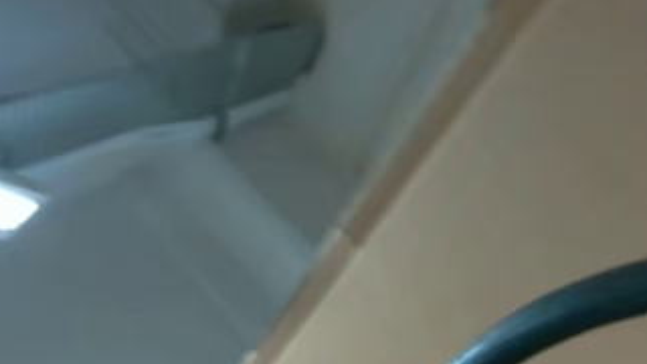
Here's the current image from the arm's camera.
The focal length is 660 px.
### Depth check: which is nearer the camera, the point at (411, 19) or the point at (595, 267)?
point at (595, 267)

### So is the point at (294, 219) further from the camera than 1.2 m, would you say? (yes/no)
Yes

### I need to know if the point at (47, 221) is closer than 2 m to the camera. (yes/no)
No

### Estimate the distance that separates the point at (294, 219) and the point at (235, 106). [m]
0.53

